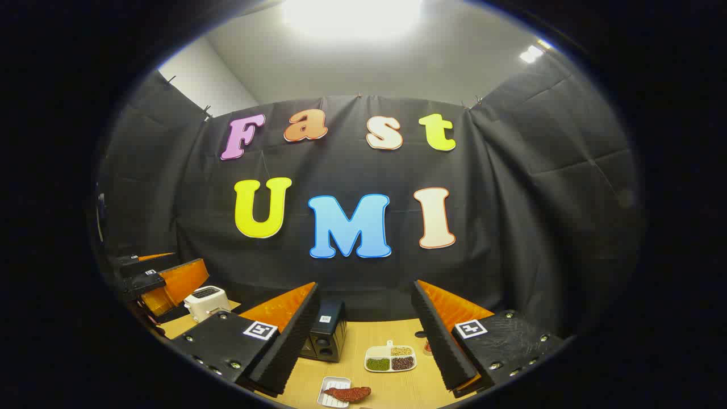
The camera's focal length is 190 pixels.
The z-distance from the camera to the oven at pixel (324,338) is 34.9 cm.
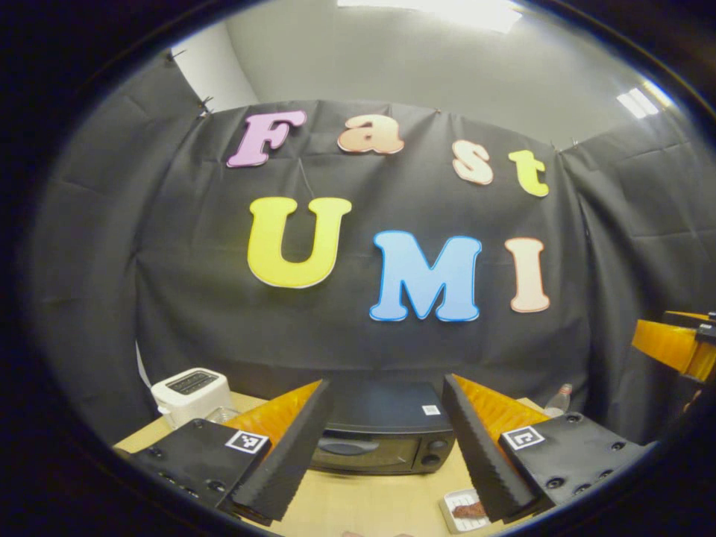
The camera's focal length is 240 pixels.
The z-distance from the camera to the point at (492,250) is 74.3 cm.
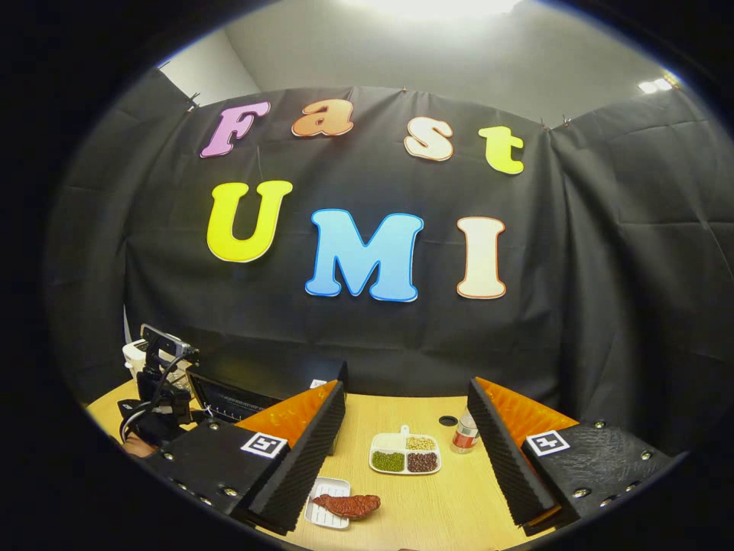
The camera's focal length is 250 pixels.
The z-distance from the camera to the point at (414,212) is 70.9 cm.
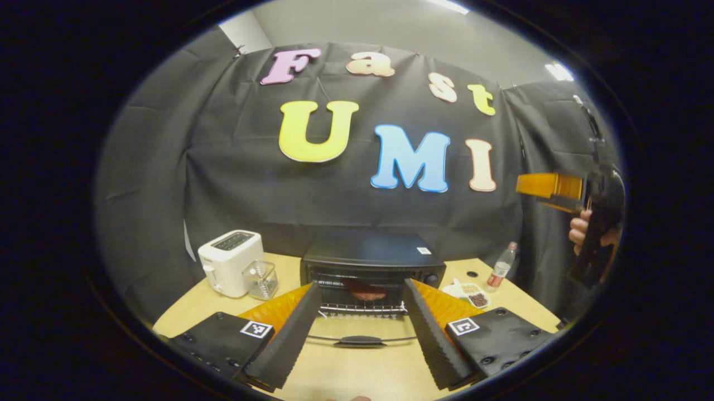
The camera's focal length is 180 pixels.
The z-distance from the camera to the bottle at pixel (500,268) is 42.5 cm.
